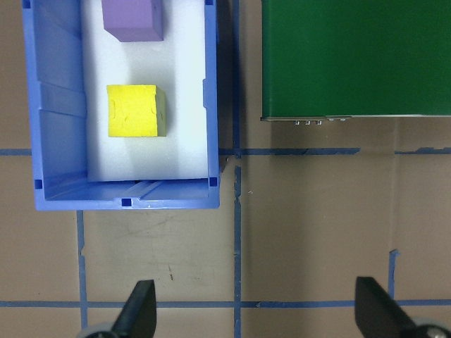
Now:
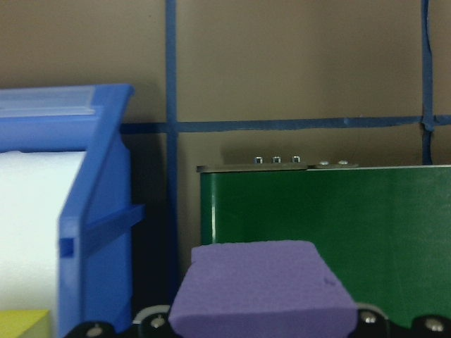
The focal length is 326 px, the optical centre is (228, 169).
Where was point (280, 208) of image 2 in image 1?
[311, 18]
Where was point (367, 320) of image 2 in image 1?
on the gripper
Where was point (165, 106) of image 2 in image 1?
out of view
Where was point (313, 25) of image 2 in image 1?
out of view
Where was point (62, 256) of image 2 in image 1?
[206, 5]
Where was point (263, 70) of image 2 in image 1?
out of view
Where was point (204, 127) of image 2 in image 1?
out of view
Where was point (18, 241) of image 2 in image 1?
[144, 48]
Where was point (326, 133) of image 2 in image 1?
out of view
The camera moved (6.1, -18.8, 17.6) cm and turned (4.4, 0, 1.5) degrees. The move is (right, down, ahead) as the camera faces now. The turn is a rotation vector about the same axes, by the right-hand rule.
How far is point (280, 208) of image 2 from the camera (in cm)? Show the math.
Match in image 1: (311, 18)
Lens distortion: small
With the camera's turn undone = (311, 18) rotated by (-4.4, 0, -1.5) degrees = (305, 45)
Disparity in y = 45 - 208 = -163 px
Pixels from centre = 45 - 169 = -124 px
Depth = (focal length × move down - pixels from centre × move ahead) / disparity = (326 × (-18.8) - (-124) × 17.6) / (-163) = (-6128.8 - (-2182.4)) / (-163) = -3946.4 / (-163) = 24.2 cm
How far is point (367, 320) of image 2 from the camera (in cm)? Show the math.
Match in image 1: it moves with the camera, so can't triangulate
Estimated depth ≈ 10.5 cm
